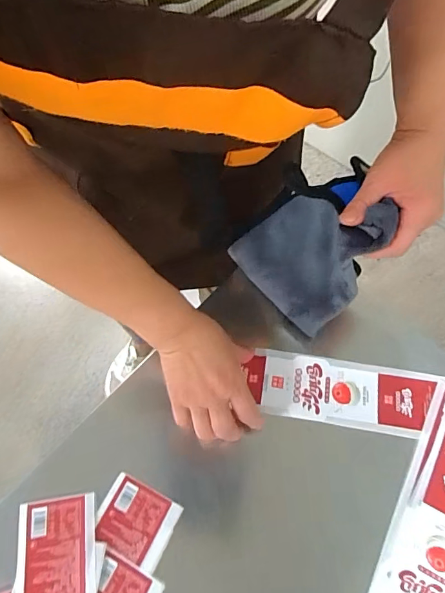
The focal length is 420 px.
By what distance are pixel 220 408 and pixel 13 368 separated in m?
0.829

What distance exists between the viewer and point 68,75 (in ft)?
0.733

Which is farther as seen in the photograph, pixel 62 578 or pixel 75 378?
pixel 75 378

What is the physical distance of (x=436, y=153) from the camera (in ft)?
1.183

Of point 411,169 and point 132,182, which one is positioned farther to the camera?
point 132,182

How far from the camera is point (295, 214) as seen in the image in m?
0.464

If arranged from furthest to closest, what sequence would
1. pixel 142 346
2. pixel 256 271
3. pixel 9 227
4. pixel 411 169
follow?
pixel 142 346 > pixel 256 271 > pixel 411 169 > pixel 9 227

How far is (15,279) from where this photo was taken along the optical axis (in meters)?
1.141

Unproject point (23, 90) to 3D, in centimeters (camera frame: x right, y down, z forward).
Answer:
(-11.3, -11.7, 24.1)

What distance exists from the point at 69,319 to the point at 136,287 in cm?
80.7

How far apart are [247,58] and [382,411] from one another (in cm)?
37.7

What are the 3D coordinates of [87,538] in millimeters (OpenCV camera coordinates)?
(-129, 231, 402)

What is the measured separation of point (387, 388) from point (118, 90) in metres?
0.399

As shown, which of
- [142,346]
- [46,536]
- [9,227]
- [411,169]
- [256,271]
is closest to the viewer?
[9,227]

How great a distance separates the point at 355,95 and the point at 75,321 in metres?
0.993

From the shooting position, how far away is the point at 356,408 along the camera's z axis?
462mm

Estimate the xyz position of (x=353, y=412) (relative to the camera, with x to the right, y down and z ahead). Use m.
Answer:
(0.143, 0.127, 0.460)

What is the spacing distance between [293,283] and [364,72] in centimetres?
26.8

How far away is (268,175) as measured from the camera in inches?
21.18

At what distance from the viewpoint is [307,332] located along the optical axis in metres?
0.491

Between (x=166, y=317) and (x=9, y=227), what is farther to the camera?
(x=166, y=317)

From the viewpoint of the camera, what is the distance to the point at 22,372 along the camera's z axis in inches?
41.36

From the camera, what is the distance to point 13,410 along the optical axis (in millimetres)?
1005
